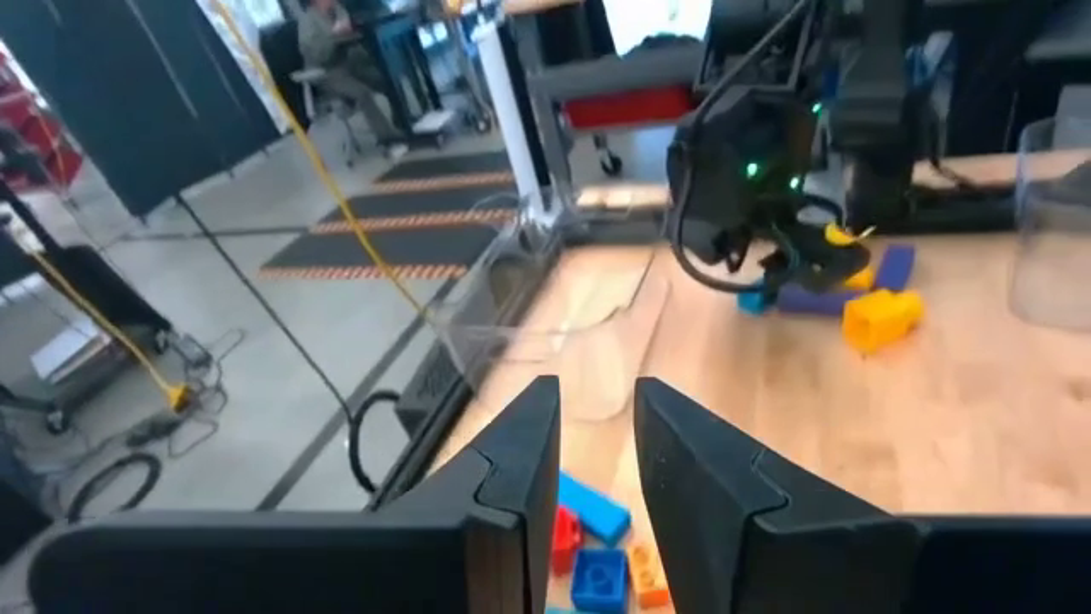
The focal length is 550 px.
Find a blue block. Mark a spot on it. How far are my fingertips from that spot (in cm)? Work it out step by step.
Where the fingertips would meet: at (601, 409), depth: about 11.0 cm
Blue block: at (600, 568), depth: about 34.3 cm
Ahead = object depth - fingertip depth = 34.3 - 11.0 = 23.3 cm
Right of the fingertips: about 2.2 cm
Down from the fingertips: about 14.1 cm
Straight-line distance = sqrt(ahead^2 + right^2 + down^2) = sqrt(23.3^2 + 2.2^2 + 14.1^2) = 27.3 cm
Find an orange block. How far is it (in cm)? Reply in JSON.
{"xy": [645, 568], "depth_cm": 34.2}
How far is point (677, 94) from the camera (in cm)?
222.1
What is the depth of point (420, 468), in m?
0.462
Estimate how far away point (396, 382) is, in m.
1.966
